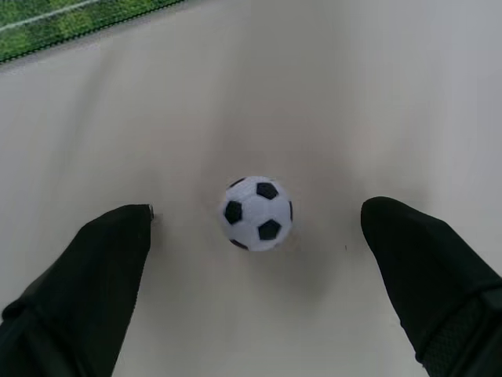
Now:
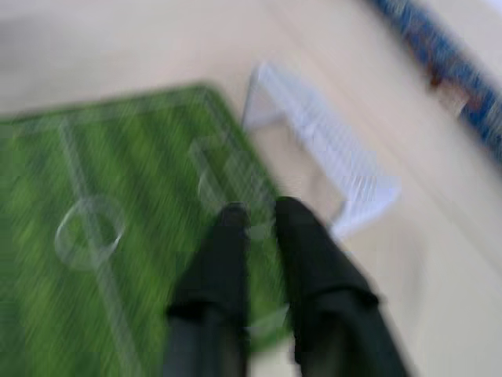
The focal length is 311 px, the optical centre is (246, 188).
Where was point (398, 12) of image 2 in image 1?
out of view
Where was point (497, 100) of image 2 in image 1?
out of view
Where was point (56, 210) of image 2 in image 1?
out of view
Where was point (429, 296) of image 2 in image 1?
out of view
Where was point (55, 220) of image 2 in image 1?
out of view
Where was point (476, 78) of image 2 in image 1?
out of view
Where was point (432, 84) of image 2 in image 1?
out of view
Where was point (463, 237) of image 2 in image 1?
out of view
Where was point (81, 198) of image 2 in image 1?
out of view
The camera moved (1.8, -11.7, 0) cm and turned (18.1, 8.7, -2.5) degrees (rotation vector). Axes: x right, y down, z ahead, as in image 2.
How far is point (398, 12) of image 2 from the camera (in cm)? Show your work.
Same point in image 1: out of view, so can't triangulate
Estimated depth ≈ 37.9 cm
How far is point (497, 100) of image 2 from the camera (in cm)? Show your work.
Same point in image 1: out of view, so can't triangulate
Estimated depth ≈ 28.6 cm
